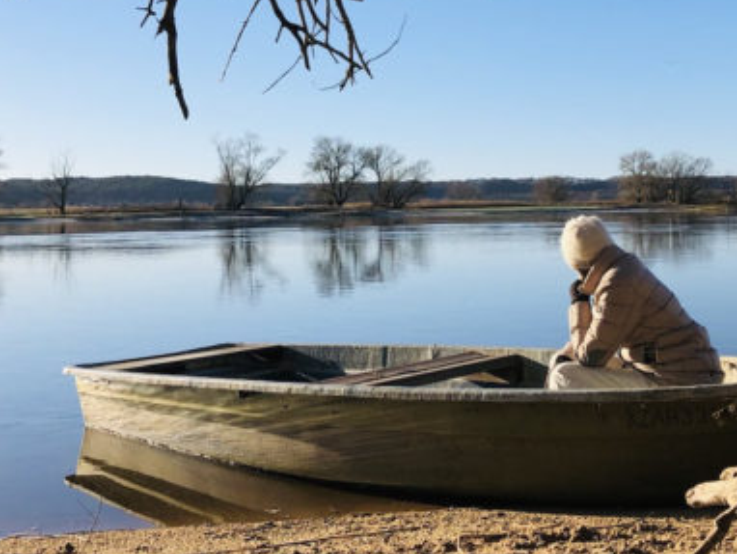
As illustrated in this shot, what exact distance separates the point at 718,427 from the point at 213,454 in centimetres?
487

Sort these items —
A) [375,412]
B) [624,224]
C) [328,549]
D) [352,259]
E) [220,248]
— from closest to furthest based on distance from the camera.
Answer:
[328,549]
[375,412]
[352,259]
[220,248]
[624,224]

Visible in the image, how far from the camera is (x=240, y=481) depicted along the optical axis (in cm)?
978

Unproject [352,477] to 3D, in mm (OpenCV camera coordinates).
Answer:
(-130, 1683, 8884)

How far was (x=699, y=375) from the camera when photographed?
7.57 meters

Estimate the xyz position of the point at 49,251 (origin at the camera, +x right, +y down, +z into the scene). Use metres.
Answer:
(-14.71, -1.20, 48.94)

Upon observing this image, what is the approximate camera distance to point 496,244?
47785mm

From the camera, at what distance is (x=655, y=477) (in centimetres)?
753

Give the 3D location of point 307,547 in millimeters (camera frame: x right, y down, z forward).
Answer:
(-377, 1700, 6712)

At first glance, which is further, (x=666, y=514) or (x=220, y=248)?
(x=220, y=248)

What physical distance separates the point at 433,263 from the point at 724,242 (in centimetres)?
1427

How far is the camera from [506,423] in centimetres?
779

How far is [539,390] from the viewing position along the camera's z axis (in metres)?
7.43

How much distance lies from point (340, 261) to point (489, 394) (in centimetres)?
3267

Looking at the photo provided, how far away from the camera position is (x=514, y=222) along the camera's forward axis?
252 feet

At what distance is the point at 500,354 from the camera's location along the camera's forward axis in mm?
10690

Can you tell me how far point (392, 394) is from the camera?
8169 mm

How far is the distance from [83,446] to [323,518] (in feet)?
14.3

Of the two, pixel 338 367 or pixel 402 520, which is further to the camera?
pixel 338 367

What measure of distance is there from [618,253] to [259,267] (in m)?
31.3

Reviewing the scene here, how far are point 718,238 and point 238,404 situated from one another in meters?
40.8

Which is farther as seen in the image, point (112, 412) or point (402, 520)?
point (112, 412)

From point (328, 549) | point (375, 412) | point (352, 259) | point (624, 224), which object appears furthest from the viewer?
point (624, 224)
